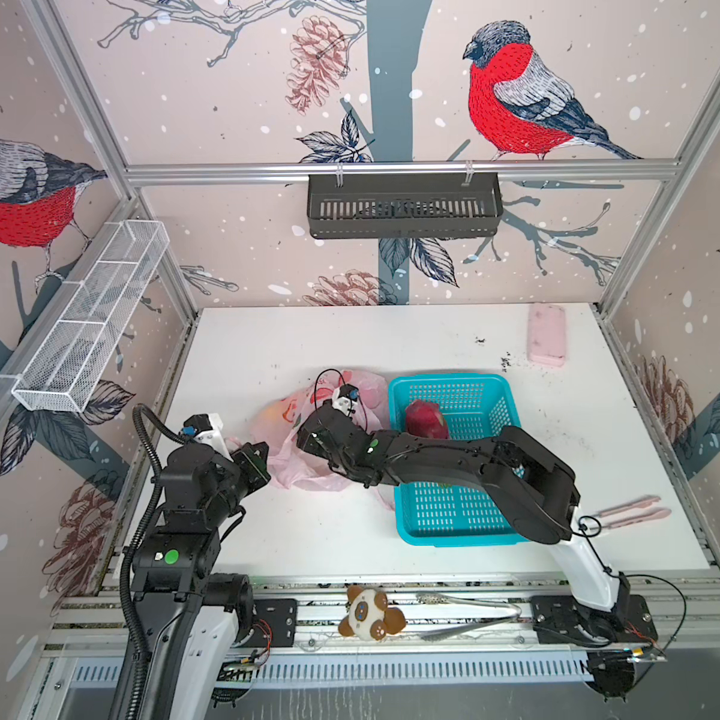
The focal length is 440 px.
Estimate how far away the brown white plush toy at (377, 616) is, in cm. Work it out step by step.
Edges: (347, 609), (407, 622)
Physical span: about 10.5 cm
Span in pixels = sqrt((407 - 347)^2 + (622 - 609)^2) = 61 px
Distance = focal length * physical span / span in pixels = 440 * 10.5 / 61 = 75.7 cm
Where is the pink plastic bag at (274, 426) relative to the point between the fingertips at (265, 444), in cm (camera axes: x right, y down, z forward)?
-2.4, -0.1, 17.3
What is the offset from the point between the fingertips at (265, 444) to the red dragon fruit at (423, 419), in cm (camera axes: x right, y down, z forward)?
29.3, -1.8, 15.9
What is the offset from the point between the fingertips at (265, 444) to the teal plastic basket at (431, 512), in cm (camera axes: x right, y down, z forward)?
30.4, 16.1, 11.2
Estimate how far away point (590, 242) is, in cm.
112.7
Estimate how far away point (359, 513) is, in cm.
88.2
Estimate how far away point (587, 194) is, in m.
1.032
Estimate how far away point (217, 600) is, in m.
0.640
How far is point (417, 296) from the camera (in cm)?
126.8
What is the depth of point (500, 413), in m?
0.948
